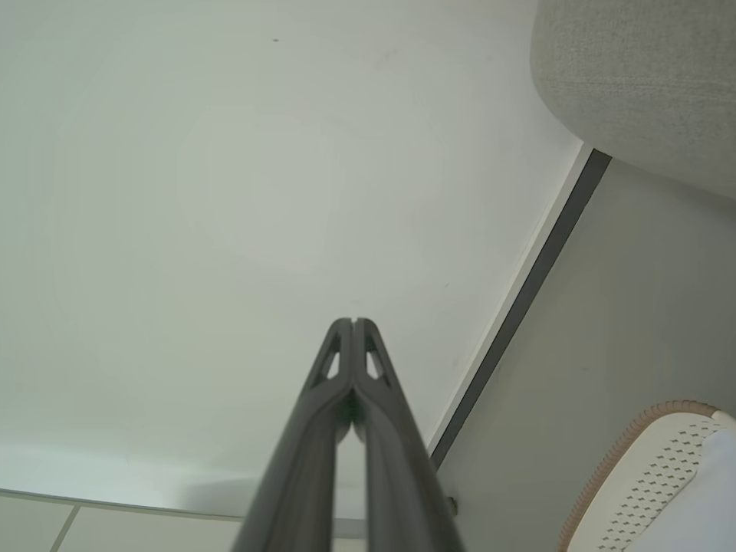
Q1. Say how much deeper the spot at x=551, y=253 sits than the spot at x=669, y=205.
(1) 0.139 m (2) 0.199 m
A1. (2) 0.199 m

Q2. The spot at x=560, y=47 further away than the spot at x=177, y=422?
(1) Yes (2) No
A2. (2) No

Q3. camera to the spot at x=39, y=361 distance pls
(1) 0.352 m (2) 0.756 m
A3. (2) 0.756 m

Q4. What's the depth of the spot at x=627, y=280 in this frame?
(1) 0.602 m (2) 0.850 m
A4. (1) 0.602 m

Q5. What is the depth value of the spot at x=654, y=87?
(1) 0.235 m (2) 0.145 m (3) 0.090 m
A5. (1) 0.235 m

